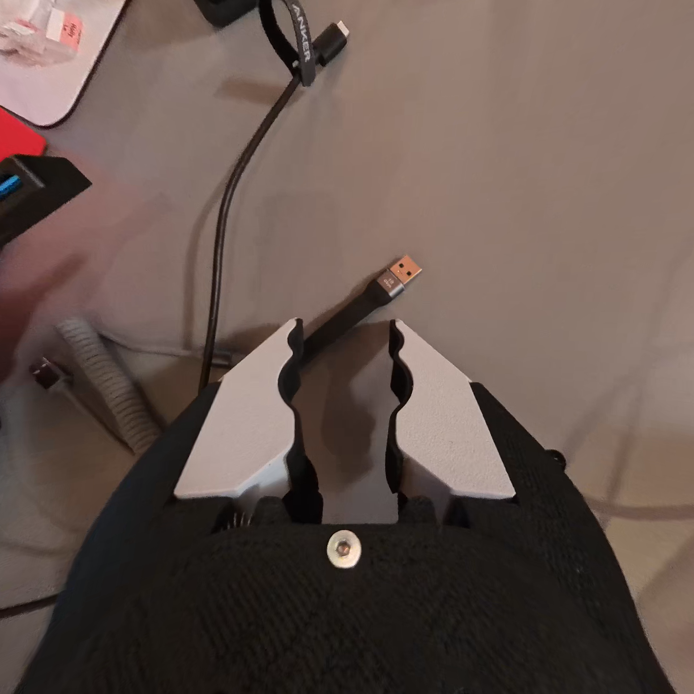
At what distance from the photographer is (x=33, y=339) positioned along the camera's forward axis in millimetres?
223

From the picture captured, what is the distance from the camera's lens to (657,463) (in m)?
0.123

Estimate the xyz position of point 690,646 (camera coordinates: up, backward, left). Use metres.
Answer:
(-0.118, -0.115, -0.135)

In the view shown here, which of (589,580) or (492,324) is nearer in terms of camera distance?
(589,580)

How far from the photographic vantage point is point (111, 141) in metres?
0.223

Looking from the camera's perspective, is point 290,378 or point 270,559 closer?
point 270,559

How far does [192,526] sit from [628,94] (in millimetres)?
239

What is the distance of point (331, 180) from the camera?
0.570 ft

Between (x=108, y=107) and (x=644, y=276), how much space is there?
0.368 m

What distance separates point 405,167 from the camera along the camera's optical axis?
0.534 feet

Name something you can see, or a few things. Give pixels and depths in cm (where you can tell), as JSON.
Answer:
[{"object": "short flat black USB cable", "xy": [360, 304]}, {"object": "thin black cord", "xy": [225, 210]}, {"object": "coiled grey cable", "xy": [108, 379]}, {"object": "grey table", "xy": [526, 150], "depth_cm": 14.8}]

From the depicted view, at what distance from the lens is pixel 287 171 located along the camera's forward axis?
182mm

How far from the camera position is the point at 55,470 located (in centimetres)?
20.5

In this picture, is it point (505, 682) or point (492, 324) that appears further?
point (492, 324)

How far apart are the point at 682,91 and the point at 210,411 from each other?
9.44 inches

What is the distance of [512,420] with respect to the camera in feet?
0.261

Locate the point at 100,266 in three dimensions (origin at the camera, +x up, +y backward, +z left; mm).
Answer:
(59, -214, 181)

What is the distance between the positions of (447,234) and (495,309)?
0.152 feet
